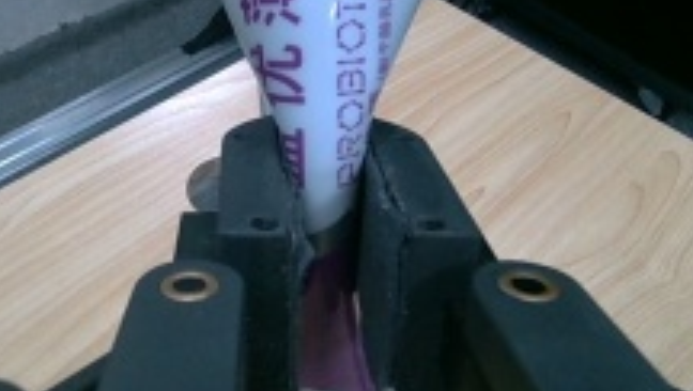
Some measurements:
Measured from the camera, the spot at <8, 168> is 1205 mm away.
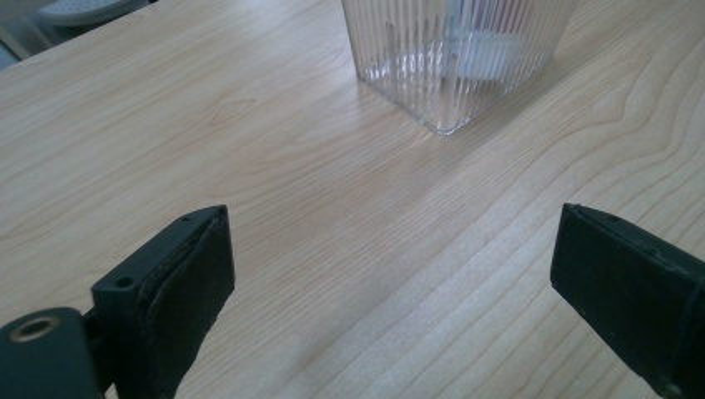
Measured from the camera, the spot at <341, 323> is 148 mm away.
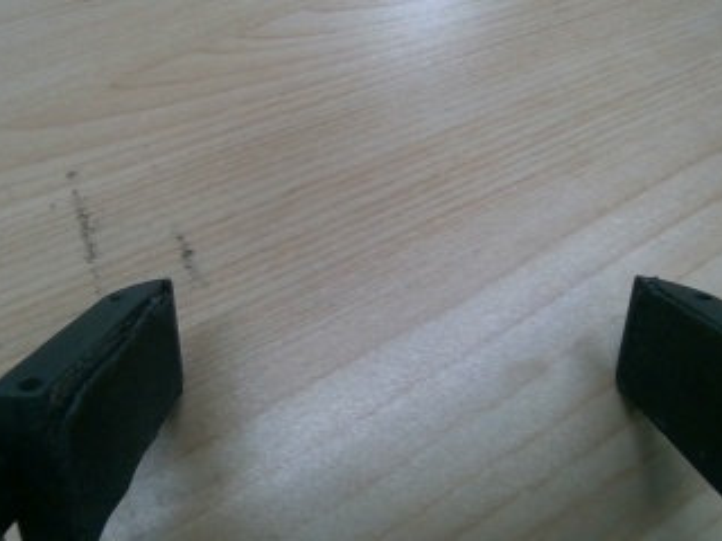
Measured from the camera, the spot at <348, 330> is 106 mm away.
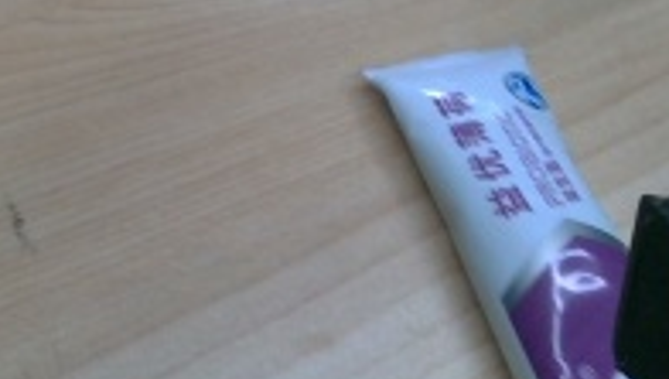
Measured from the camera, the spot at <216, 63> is 212 mm away.
